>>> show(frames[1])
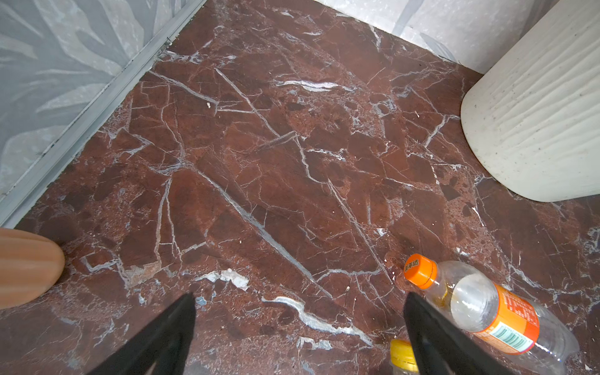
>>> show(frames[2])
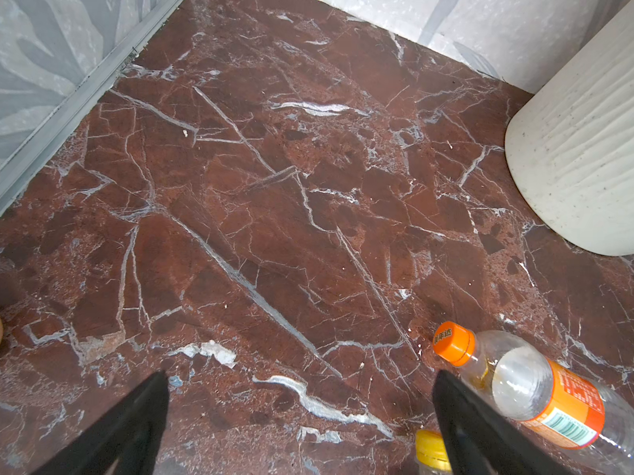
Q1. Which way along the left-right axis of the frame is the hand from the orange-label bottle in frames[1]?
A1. left

